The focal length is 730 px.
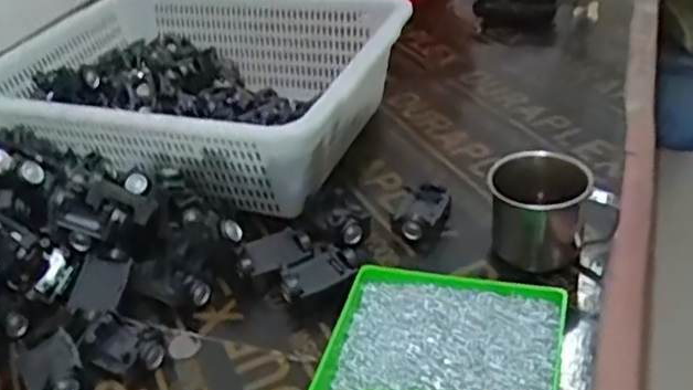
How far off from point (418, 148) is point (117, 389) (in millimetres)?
382

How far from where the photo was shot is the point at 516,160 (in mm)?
583

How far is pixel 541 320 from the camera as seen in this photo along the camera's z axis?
49.6 cm

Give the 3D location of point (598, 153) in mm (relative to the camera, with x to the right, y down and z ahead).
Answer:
(245, -41, 707)

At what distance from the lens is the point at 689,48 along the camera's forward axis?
1.884 meters

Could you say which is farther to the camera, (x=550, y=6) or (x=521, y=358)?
(x=550, y=6)

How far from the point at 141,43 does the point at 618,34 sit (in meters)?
0.600

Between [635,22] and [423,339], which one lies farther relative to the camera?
[635,22]

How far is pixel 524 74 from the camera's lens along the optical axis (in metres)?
0.916

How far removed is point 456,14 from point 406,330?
655 mm

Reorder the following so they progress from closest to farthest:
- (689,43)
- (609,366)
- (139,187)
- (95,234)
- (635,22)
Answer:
(609,366), (95,234), (139,187), (635,22), (689,43)

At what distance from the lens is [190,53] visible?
85.5 cm

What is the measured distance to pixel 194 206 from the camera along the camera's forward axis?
0.629 metres

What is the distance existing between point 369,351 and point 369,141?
35.8cm

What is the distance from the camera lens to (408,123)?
785mm

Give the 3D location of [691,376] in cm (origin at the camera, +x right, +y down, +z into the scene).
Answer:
(81.7, 42.9, 173.9)

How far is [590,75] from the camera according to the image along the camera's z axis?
0.851 m

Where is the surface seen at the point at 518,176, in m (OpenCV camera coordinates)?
(0.138, -0.015, 0.587)

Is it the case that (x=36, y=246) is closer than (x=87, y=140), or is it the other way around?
(x=36, y=246)

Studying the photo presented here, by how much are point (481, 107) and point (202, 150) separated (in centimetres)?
34.8

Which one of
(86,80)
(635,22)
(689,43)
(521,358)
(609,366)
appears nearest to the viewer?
(521,358)

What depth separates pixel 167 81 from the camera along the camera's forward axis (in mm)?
802

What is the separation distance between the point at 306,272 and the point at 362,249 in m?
0.071
